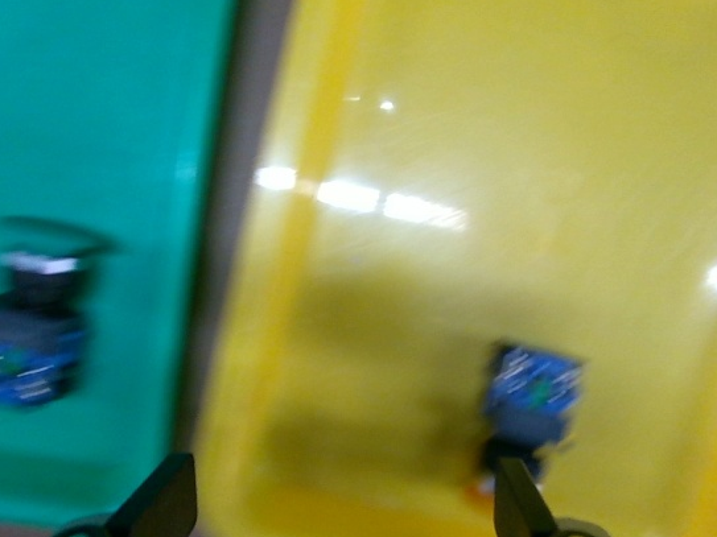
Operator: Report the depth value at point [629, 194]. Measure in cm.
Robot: roughly 24 cm
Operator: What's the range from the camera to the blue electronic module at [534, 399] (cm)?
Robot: roughly 22 cm
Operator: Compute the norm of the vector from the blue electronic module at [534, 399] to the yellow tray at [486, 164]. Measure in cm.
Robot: roughly 11 cm
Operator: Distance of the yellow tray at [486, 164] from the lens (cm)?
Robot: roughly 24 cm
